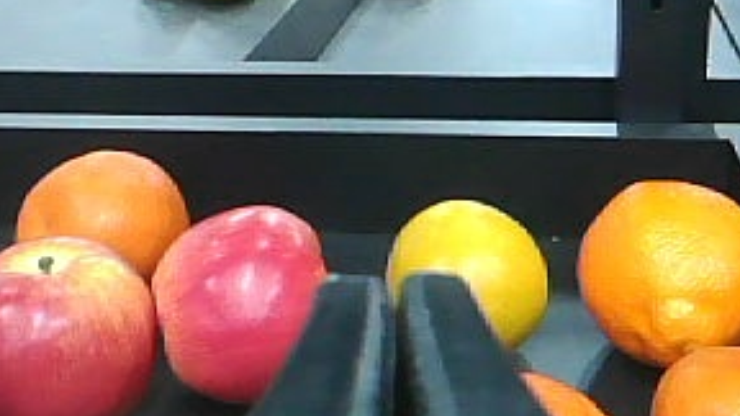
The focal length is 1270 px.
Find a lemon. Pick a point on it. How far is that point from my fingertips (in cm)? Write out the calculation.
Where the fingertips would meet: pixel (396, 370), depth: about 12.0 cm
Lemon: pixel (471, 240), depth: about 62.8 cm
Forward = object depth - fingertip depth = 62.8 - 12.0 = 50.8 cm
Right of the fingertips: about 3.7 cm
Down from the fingertips: about 6.3 cm
Distance = sqrt(forward^2 + right^2 + down^2) = sqrt(50.8^2 + 3.7^2 + 6.3^2) = 51.3 cm
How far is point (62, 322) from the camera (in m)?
0.561
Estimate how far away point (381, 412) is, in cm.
9.7
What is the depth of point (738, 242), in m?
0.621
